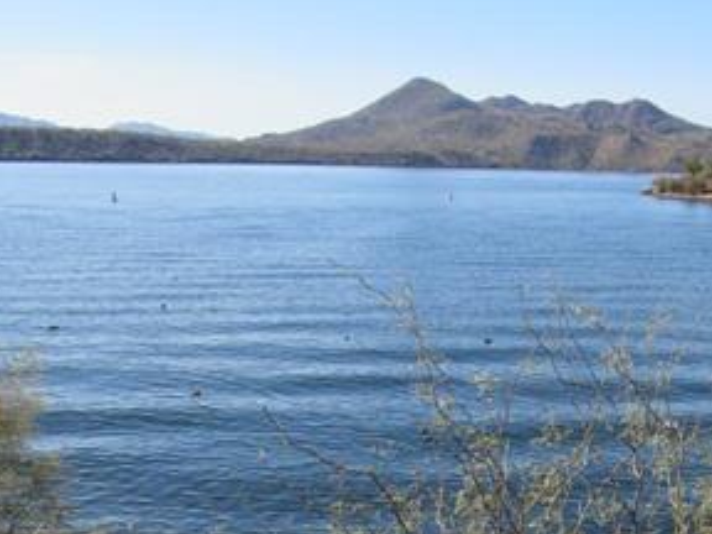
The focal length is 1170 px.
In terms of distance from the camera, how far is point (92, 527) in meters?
18.6

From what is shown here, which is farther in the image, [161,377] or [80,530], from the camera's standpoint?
[161,377]

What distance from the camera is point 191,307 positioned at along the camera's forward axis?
41766 mm

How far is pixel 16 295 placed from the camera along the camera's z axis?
4485 centimetres

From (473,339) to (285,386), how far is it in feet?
23.3

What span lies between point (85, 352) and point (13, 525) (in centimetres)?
1926

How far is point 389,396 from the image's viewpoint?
1039 inches

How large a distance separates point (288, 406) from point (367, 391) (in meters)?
2.09

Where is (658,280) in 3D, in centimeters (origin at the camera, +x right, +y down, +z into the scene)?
(1284, 56, 4878)

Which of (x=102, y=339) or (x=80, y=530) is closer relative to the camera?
(x=80, y=530)

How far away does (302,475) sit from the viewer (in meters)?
20.9

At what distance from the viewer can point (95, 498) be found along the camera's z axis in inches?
795

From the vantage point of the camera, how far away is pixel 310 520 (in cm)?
1839

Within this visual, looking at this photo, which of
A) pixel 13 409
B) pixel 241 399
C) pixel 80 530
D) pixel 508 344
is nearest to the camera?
pixel 13 409

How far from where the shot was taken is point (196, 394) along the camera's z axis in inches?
1090

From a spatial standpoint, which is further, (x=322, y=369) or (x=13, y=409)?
(x=322, y=369)

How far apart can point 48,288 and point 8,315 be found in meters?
7.15

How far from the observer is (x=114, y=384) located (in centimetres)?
2897

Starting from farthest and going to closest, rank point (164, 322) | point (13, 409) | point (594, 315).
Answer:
1. point (164, 322)
2. point (13, 409)
3. point (594, 315)

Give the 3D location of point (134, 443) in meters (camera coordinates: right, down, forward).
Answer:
(-4.44, 3.58, 23.71)

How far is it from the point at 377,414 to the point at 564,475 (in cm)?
1696

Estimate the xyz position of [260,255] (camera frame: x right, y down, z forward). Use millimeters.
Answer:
(-4699, -483, 59219)

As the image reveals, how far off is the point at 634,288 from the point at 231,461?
2775cm
